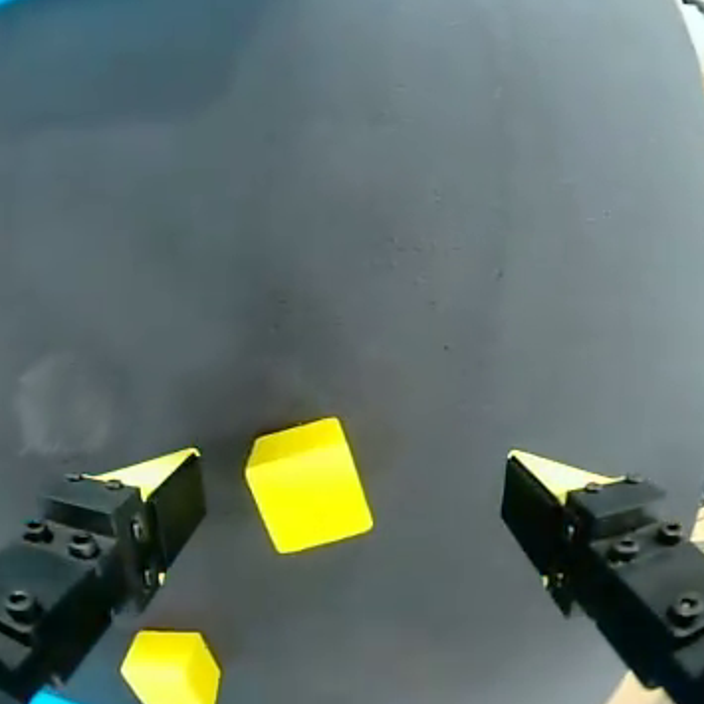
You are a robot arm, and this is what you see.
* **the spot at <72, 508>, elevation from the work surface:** 7cm
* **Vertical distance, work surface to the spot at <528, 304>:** 0cm
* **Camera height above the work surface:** 14cm
